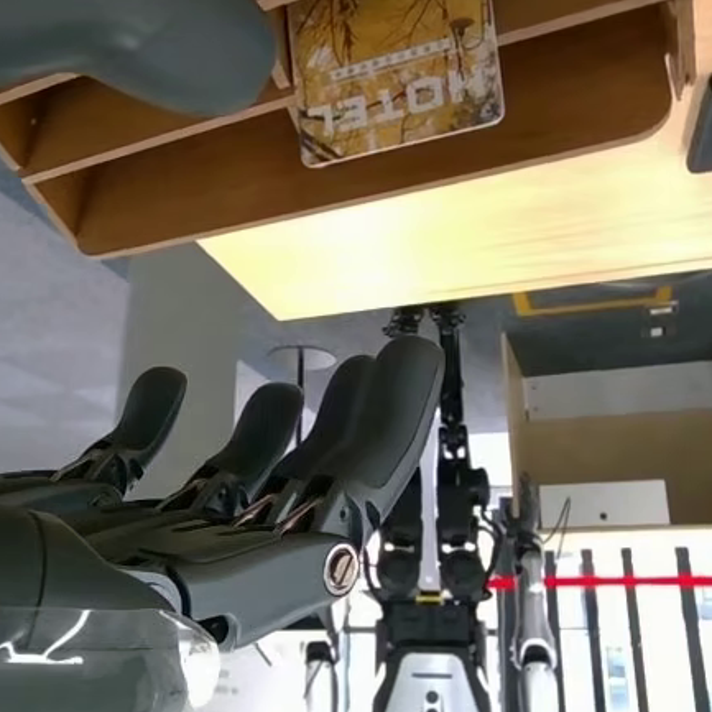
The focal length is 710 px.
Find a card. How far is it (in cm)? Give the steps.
Position in the image: (397, 58)
Edges: (295, 82), (495, 34)
Size in pixels = sqrt((495 - 295)^2 + (82 - 34)^2) = 206 px
Real size: about 5.1 cm
Distance from the camera = focal length * real size / size in pixels = 710 * 5.1 / 206 = 17.6 cm
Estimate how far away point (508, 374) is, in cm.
242.8
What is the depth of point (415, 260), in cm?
51.0
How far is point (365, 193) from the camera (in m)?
0.20
